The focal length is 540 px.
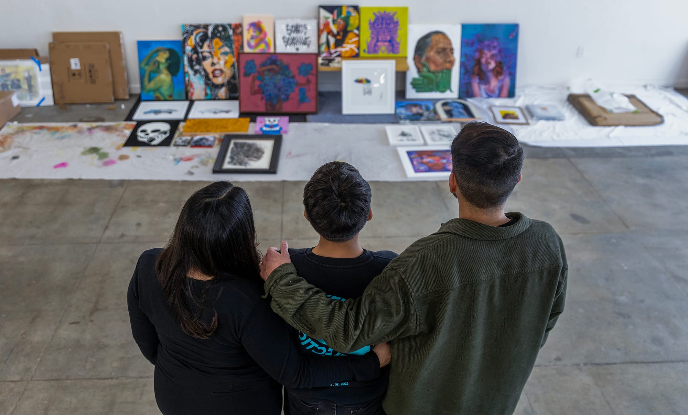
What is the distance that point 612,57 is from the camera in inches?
229

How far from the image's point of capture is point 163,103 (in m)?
5.39

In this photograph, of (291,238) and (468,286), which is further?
(291,238)

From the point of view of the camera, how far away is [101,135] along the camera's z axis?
477 cm

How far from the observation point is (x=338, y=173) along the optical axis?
144 cm

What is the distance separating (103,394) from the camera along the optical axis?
2459 millimetres

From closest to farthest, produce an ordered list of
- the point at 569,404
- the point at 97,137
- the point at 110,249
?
the point at 569,404
the point at 110,249
the point at 97,137

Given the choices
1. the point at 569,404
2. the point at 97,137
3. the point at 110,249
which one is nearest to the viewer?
the point at 569,404

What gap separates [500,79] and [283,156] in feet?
8.44

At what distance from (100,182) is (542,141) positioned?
3741 mm

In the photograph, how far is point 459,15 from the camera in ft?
18.1

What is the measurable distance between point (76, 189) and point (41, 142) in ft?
3.13

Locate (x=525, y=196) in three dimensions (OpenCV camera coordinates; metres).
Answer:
(1.37, -0.08, 4.08)

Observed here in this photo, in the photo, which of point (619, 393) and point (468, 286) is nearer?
point (468, 286)

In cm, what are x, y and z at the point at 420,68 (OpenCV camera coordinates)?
(79, -144, 558)

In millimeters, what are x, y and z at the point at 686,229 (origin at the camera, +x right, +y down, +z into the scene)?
(2340, 151, 3695)

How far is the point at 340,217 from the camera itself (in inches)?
55.3

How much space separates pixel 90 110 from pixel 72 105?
0.27 metres

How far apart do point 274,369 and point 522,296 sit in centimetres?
67

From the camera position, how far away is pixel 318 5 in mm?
5340

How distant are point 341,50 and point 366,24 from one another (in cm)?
36

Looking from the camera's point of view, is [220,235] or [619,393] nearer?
[220,235]

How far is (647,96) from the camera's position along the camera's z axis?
5695mm
